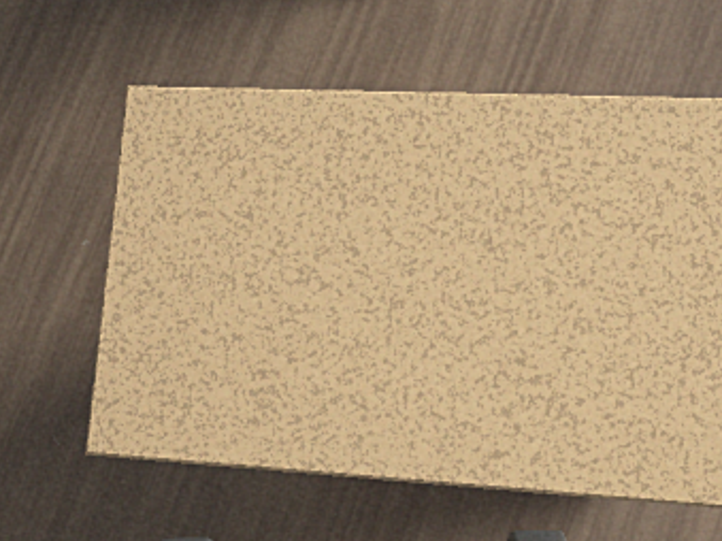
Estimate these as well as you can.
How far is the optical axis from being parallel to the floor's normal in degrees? approximately 14 deg
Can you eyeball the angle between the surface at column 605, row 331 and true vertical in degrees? approximately 90 deg
